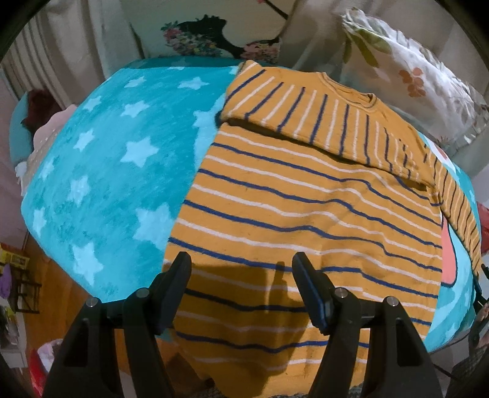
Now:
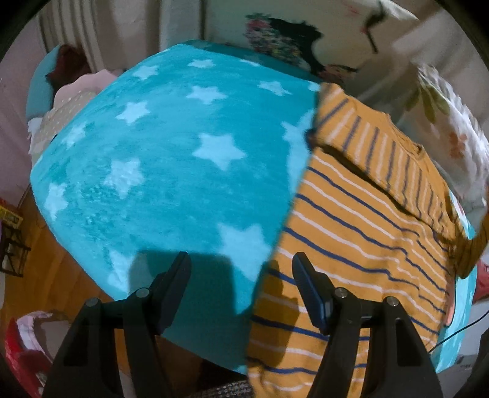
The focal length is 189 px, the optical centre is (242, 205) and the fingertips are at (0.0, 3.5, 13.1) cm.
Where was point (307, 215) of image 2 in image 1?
[206, 185]
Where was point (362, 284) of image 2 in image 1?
[276, 245]
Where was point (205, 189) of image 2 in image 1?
[128, 185]
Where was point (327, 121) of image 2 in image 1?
[232, 97]
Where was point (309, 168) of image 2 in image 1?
[213, 143]
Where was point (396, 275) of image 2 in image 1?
[340, 232]
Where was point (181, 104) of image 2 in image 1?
[116, 123]
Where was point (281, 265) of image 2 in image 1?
[179, 233]
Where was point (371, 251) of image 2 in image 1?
[291, 209]
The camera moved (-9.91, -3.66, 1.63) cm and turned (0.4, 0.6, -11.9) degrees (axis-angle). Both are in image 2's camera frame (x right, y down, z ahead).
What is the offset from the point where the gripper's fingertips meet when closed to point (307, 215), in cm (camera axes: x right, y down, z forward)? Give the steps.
In image 1: (206, 185)
Lens distortion: small
Without the rotation = (206, 185) rotated by (-0.4, -0.6, 11.9) degrees = (209, 179)
Disparity in x = 209 - 307 = -98 px
Pixels from centre = 209 - 242 = -33 px
Depth = (focal length * move right - pixels from centre * move ahead) / disparity = (189 * (-9.91) - (-33) * 1.63) / (-98) = (-1872.99 - (-53.79)) / (-98) = -1819.2 / (-98) = 18.6 cm
Right of the camera ≈ 6.7 cm
Down from the camera ≈ 1.1 cm
Offset = (right, down, depth) - fingertips = (6.7, 1.1, 18.6) - (0.0, 3.5, 13.1) = (6.7, -2.4, 5.5) cm
Between the fingers? no
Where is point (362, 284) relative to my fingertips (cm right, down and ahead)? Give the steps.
In image 1: (276, 245)
Lens distortion: too large to triangulate
Depth ≈ 15.0 cm
Right of the camera ≈ 12.1 cm
Down from the camera ≈ 8.0 cm
Offset = (right, down, depth) - fingertips = (12.1, 8.0, 15.0) - (0.0, 3.5, 13.1) = (12.1, 4.5, 1.9) cm
Between the fingers? no
